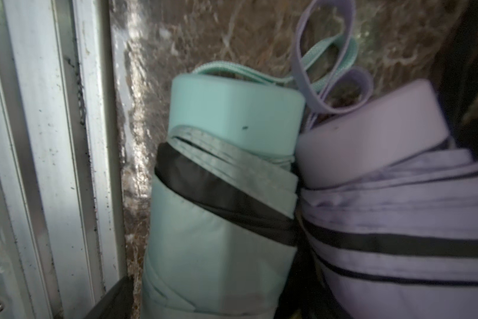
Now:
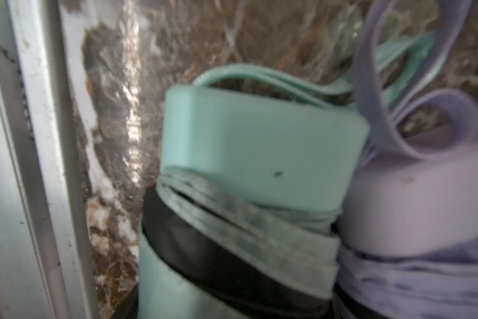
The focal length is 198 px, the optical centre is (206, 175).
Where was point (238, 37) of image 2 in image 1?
[231, 40]
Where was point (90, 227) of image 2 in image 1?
[123, 190]
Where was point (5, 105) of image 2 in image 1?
[68, 96]
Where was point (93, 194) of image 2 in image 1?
[127, 162]
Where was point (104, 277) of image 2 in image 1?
[133, 236]
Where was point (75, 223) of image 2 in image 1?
[112, 187]
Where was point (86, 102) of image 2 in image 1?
[125, 91]
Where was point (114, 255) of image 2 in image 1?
[141, 215]
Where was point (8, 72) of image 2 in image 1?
[70, 74]
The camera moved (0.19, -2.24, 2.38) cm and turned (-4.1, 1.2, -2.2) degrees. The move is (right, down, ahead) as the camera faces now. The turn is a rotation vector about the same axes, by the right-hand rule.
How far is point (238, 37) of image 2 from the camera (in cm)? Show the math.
Same point in image 1: (231, 40)
Lens distortion: small, but non-square pixels can throw off triangulation
Depth by eye ≈ 6.1 cm
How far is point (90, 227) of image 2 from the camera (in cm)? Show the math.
Same point in image 1: (123, 190)
Lens distortion: small
Without the rotation = (123, 190) rotated by (4.1, -1.2, 2.2) degrees = (118, 173)
Shift in y = 173 − 227 = -54 px
Pixels from centre = 173 − 175 = -2 px
Depth = (focal length × move down − pixels from centre × move ahead) ÷ shift = (198 × (-2.24) − (-2) × 2.38) ÷ (-54) = (-443.52 − (-4.76)) ÷ (-54) = -438.76 ÷ (-54) = 8.1 cm
